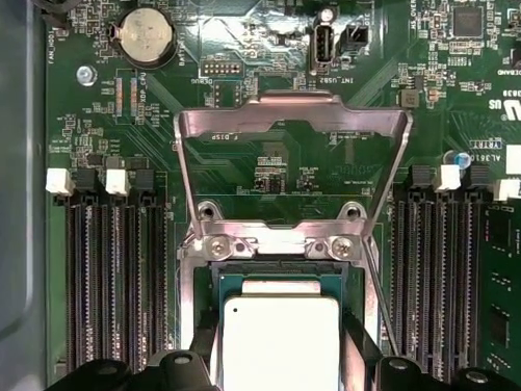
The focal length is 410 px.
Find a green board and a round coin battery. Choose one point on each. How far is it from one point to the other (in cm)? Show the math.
Green board: at (268, 50), depth ≈ 15.8 cm
Round coin battery: at (145, 35), depth ≈ 15.2 cm
Gap in the image plane ≈ 4.6 cm
Depth gap = 15.8 - 15.2 = 0.6 cm
Total distance = √(gap in the image plane² + depth gap²) = √(4.6² + 0.6²) = 4.6 cm
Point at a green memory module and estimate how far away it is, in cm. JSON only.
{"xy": [506, 289], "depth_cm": 13.9}
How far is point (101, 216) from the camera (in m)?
0.15
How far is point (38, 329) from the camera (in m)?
0.15
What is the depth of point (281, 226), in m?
0.16
